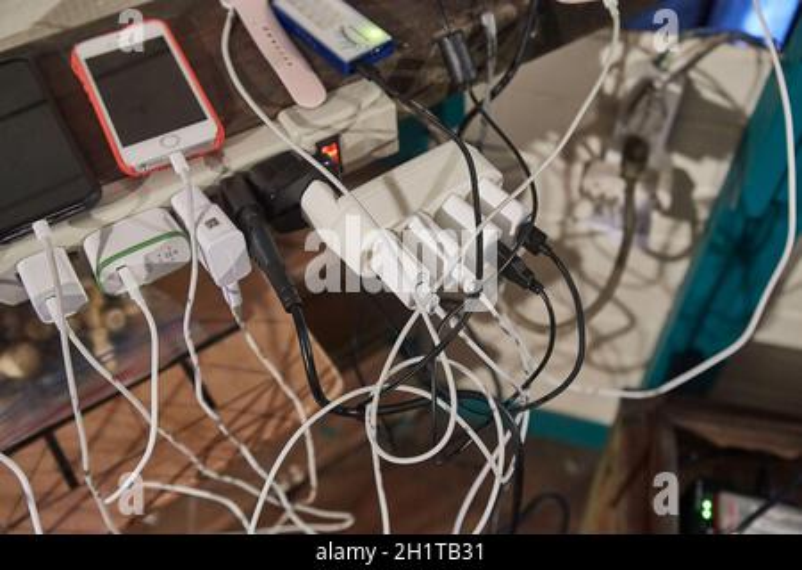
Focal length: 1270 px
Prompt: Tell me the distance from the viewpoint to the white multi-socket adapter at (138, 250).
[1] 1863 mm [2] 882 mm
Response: [2] 882 mm

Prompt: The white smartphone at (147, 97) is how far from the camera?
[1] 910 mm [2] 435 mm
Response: [1] 910 mm

